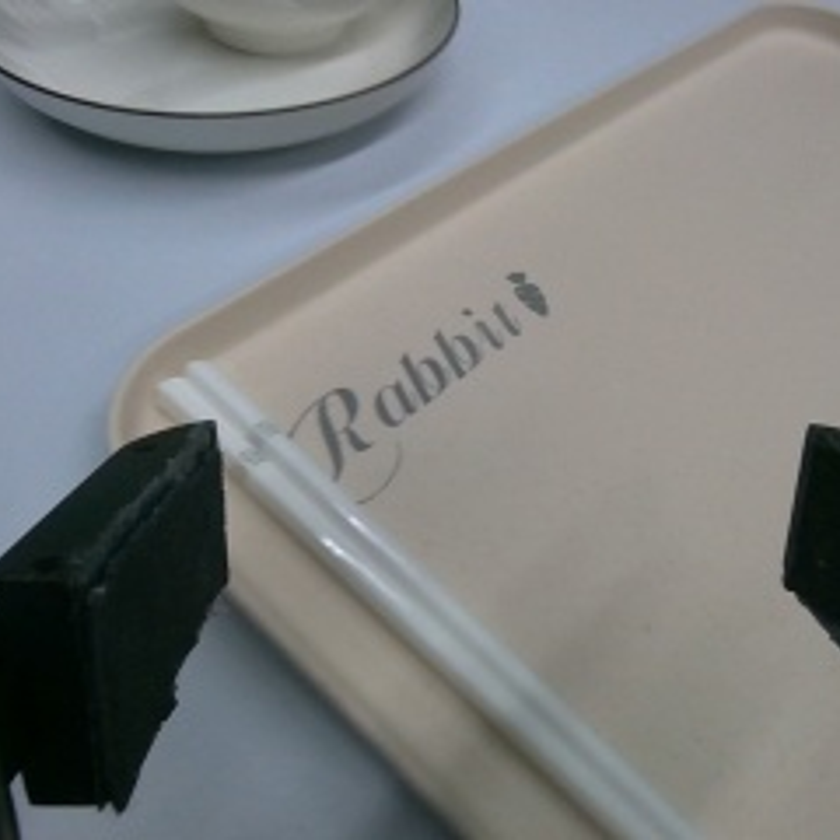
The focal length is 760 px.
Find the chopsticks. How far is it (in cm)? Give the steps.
Location: (400, 586)
Edge pixels: (400, 639), (446, 592)
Size in pixels = sqrt((446 - 400)**2 + (639 - 592)**2) = 66 px
Physical size ~ 1.5 cm
Depth = focal length * physical size / size in pixels = 760 * 1.5 / 66 = 17.3 cm
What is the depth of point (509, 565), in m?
0.181
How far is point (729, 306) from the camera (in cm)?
24.3
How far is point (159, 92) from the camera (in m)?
0.282
